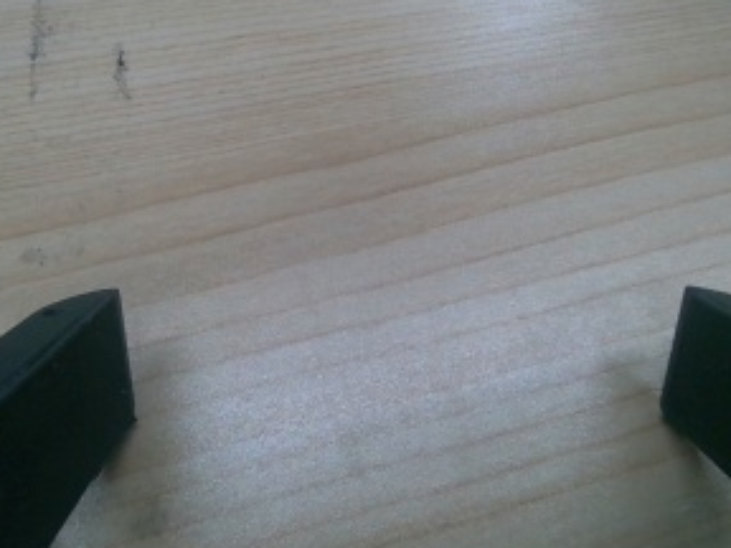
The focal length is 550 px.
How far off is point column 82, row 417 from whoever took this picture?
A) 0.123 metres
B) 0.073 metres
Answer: B) 0.073 metres
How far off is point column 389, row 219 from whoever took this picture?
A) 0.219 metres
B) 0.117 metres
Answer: B) 0.117 metres
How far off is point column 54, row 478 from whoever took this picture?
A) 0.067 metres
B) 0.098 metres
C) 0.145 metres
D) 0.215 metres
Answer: A) 0.067 metres
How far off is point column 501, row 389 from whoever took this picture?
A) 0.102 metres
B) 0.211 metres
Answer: A) 0.102 metres
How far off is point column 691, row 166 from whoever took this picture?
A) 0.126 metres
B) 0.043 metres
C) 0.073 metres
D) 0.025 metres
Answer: A) 0.126 metres
